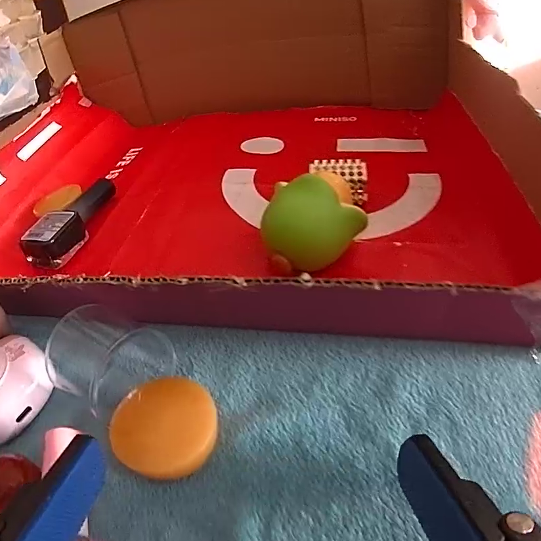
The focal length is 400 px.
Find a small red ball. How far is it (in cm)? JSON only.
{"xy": [8, 481], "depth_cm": 11.6}
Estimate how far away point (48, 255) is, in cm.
21.2
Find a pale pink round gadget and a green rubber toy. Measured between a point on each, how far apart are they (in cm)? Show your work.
Pale pink round gadget: pixel (5, 396), depth ≈ 14.0 cm
Green rubber toy: pixel (310, 232), depth ≈ 16.3 cm
Gap across the image ≈ 14.1 cm
Depth gap = 16.3 − 14.0 = 2.3 cm
Total distance = √(gap across the image² + depth gap²) = √(14.1² + 2.3²) = 14.3 cm
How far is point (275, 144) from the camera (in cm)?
27.9
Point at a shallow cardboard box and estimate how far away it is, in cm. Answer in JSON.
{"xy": [248, 304], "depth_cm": 14.2}
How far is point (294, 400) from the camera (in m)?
0.144
